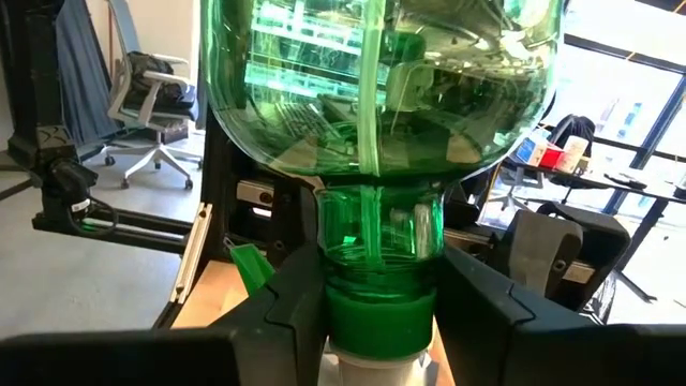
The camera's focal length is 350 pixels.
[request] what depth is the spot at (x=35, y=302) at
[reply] 1.41 m
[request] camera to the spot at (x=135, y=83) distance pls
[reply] 2.19 m
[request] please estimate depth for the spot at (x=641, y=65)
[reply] 3.43 m
